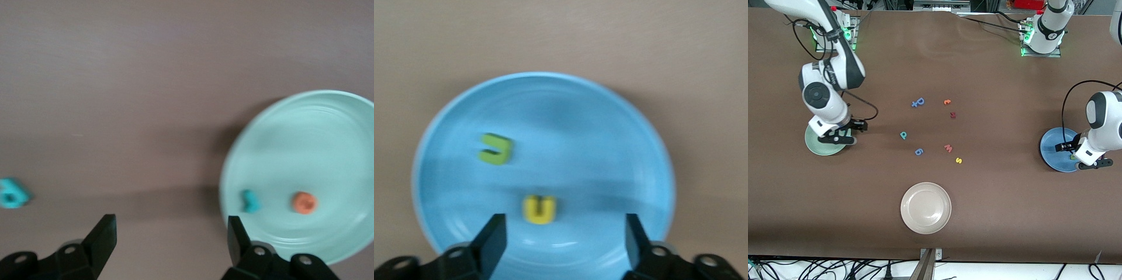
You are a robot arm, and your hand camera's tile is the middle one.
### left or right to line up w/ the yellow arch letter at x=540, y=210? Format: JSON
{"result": "left"}

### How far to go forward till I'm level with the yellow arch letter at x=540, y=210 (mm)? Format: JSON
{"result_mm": 49}

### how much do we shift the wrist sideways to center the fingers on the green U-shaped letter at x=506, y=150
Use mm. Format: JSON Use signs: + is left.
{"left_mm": 50}

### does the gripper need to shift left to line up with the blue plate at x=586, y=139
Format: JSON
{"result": false}

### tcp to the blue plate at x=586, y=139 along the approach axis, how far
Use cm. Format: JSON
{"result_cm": 4.2}

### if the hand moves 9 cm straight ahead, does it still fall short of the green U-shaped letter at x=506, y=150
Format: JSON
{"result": false}

